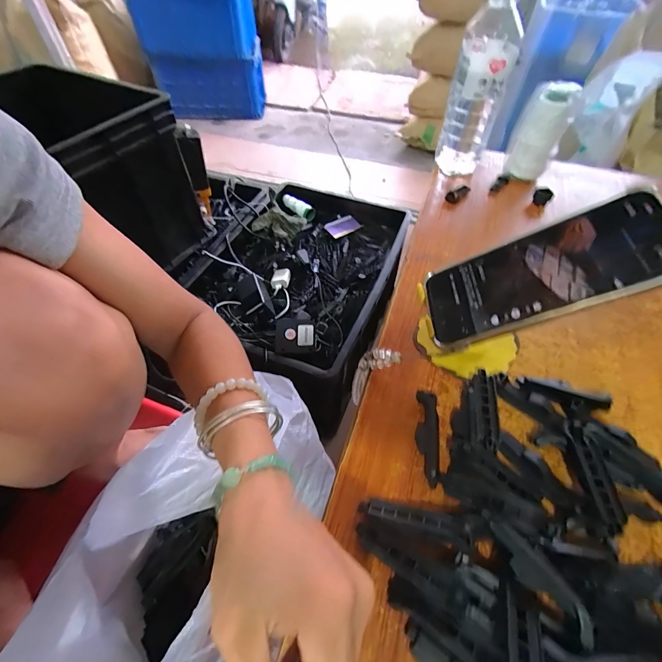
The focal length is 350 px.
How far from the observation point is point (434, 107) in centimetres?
167.9

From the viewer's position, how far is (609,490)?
23.5 cm

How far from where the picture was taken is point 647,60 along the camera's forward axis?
746 millimetres

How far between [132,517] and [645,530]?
44.7 centimetres

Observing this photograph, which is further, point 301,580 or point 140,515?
point 140,515

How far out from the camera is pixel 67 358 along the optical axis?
6.80 inches

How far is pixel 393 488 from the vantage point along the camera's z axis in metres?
0.254

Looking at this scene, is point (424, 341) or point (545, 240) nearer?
point (545, 240)

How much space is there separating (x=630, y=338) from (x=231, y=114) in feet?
7.978

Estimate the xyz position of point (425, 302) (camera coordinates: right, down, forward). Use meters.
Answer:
(0.086, -0.026, 0.311)

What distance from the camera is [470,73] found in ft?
1.437

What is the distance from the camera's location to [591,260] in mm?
241

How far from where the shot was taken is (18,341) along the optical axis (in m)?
0.161

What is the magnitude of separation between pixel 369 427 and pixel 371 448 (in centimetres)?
1.8

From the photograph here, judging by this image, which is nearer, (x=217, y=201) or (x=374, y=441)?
(x=374, y=441)

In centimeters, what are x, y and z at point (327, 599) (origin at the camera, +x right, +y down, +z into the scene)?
(-0.1, 10.7, 13.6)

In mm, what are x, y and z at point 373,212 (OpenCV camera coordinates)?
(126, -343, 1005)

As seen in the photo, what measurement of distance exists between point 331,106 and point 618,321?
2.570 meters

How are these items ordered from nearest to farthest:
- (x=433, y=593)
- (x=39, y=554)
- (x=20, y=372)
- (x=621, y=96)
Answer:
1. (x=20, y=372)
2. (x=433, y=593)
3. (x=39, y=554)
4. (x=621, y=96)

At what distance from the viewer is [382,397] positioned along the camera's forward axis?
0.302 meters

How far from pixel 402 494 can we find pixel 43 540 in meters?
0.453

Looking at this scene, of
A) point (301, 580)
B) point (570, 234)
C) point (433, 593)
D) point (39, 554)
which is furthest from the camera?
point (39, 554)

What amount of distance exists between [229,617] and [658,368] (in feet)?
1.325
